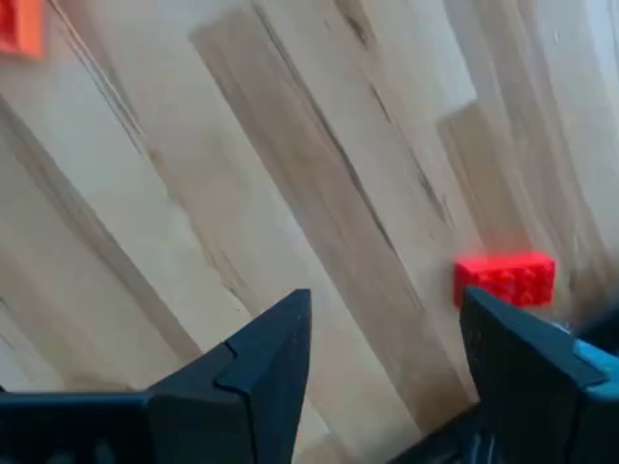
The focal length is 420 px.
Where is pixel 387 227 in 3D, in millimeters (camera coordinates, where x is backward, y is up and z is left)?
(-256, 3, -49)

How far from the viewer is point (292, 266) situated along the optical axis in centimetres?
25.1

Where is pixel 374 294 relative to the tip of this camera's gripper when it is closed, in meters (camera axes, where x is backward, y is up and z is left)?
(-0.159, -0.022, -0.021)

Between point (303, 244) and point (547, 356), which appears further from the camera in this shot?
point (303, 244)

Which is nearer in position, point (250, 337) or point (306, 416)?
point (250, 337)

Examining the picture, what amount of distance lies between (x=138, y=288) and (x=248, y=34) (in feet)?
0.481

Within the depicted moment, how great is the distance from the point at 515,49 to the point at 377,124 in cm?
9.9

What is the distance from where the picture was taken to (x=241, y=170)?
232 millimetres

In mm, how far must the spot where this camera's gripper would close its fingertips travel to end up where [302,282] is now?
150

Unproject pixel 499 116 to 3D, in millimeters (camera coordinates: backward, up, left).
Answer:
(-251, 72, -119)

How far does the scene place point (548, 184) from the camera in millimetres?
271

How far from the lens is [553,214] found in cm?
27.7

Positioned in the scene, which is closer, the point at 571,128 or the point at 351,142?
the point at 351,142

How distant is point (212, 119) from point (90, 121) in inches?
2.23

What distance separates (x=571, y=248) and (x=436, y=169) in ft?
0.424

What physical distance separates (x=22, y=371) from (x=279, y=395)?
225mm

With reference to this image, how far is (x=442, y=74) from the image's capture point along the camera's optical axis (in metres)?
0.238

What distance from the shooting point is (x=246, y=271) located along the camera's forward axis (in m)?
0.247

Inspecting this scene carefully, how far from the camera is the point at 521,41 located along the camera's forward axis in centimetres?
24.2

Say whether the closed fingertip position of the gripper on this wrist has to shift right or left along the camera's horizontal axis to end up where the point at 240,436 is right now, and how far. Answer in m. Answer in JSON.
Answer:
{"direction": "left", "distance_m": 0.031}

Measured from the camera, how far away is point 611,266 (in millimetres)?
299

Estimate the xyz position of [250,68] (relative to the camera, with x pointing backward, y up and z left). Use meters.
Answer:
(-0.219, 0.084, 0.030)

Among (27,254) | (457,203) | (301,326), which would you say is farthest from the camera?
(457,203)

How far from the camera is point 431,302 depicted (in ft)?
0.907

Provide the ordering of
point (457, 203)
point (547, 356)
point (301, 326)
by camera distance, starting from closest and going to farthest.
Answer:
point (547, 356) < point (301, 326) < point (457, 203)

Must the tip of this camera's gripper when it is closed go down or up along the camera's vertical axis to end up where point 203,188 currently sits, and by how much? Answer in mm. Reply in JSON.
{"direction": "up", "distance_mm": 42}

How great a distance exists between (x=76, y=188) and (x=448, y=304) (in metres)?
0.230
